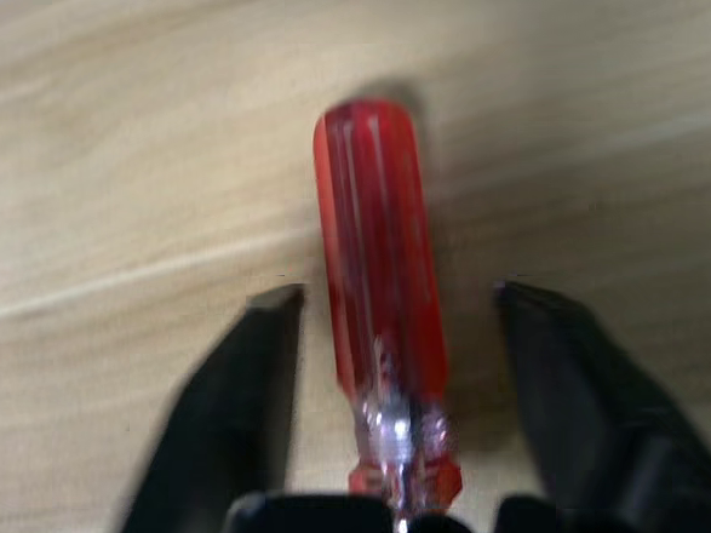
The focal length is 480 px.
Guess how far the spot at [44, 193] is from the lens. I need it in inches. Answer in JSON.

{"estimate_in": 6.1}

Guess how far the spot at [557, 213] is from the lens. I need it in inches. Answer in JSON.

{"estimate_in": 4.4}

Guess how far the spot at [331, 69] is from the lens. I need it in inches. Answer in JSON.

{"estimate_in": 5.3}

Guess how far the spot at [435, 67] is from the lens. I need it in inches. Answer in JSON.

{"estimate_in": 4.9}

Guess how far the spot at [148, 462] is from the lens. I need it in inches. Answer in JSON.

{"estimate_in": 2.5}

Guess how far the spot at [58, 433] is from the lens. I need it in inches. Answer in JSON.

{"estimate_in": 5.6}

